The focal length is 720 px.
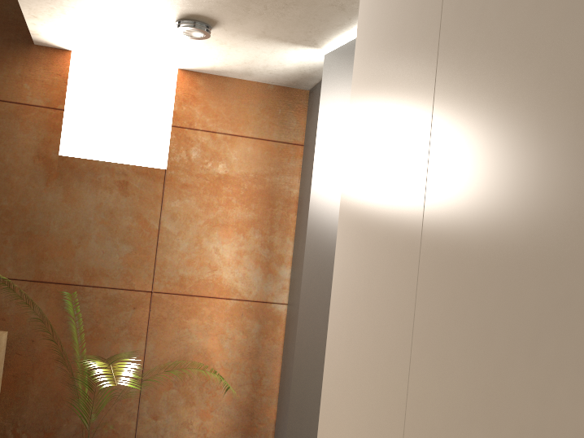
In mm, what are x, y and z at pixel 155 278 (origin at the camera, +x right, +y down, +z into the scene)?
(-785, 345, 4167)

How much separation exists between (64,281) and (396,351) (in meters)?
2.53

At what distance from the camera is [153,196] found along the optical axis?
4.19 meters

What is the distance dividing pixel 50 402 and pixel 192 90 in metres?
1.94

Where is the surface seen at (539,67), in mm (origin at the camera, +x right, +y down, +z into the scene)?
(517, -317, 1504)

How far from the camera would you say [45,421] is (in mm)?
3984

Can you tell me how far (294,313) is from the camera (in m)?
4.15

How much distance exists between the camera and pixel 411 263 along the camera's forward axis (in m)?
2.04

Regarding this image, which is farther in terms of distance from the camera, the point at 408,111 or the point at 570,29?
the point at 408,111

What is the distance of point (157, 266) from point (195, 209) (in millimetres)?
398

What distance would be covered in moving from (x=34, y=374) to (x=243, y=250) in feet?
4.43

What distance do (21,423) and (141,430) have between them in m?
0.65

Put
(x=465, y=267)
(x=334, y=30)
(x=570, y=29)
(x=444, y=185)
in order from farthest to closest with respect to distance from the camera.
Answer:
(x=334, y=30) → (x=444, y=185) → (x=465, y=267) → (x=570, y=29)

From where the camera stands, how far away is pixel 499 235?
5.18 feet

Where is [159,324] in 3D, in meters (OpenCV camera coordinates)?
(-0.76, 0.61, 4.16)

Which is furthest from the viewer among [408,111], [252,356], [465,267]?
[252,356]

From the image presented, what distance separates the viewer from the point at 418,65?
216 centimetres

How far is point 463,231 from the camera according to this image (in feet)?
5.74

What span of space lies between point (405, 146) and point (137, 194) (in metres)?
2.34

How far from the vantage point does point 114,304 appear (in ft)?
13.5

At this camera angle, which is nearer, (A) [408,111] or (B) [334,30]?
(A) [408,111]

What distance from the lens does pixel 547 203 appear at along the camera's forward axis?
1.41m

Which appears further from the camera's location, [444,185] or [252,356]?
[252,356]
